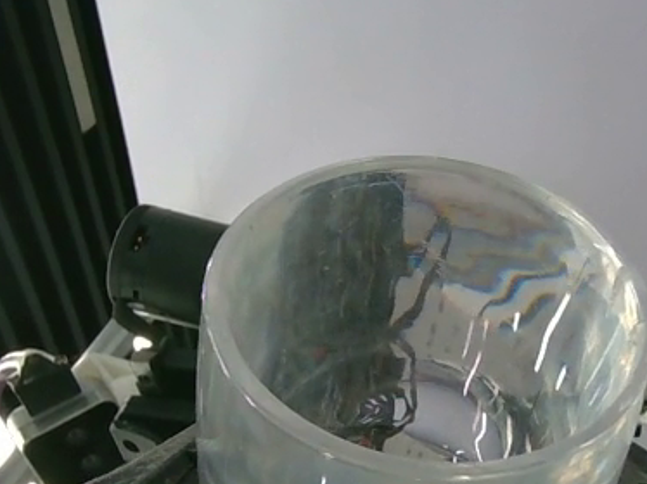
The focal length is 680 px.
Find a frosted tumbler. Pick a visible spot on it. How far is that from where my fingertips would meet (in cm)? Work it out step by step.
Where the fingertips would meet: at (403, 410), depth: about 14.9 cm
Frosted tumbler: at (426, 363), depth: about 14.6 cm
Forward = object depth - fingertip depth = 14.6 - 14.9 = -0.3 cm
Right of the fingertips: about 0.5 cm
Down from the fingertips: about -1.0 cm
Straight-line distance = sqrt(forward^2 + right^2 + down^2) = sqrt((-0.3)^2 + 0.5^2 + (-1.0)^2) = 1.2 cm
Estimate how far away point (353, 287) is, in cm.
13.2
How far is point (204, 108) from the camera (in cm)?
74.4
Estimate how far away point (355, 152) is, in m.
0.741
